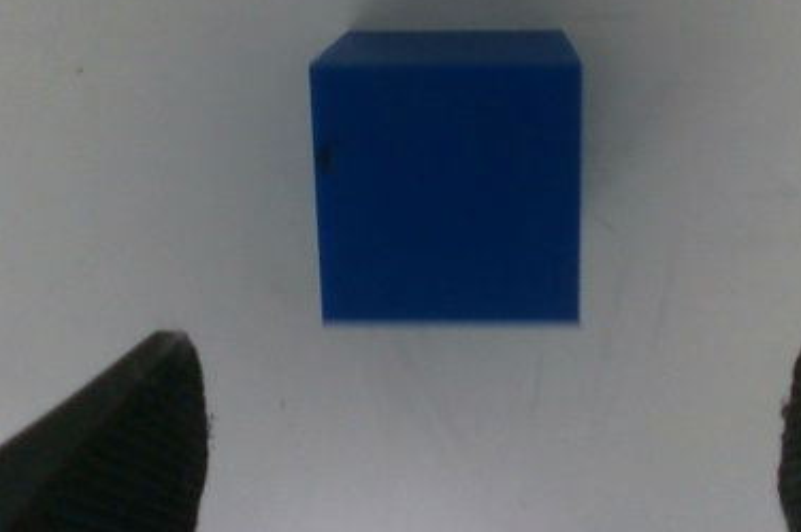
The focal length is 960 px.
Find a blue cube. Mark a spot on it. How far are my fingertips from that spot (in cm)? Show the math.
Where the fingertips would meet: at (495, 403), depth ≈ 11.9 cm
Blue cube: at (448, 107), depth ≈ 17.0 cm
Ahead = object depth − fingertip depth = 17.0 − 11.9 = 5.1 cm
Right of the fingertips ≈ -0.5 cm
Down from the fingertips ≈ -3.9 cm
Straight-line distance = √(ahead² + right² + down²) = √(5.1² + (-0.5)² + (-3.9)²) = 6.4 cm
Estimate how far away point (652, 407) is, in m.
0.236
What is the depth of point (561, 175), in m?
0.174
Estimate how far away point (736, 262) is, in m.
0.225
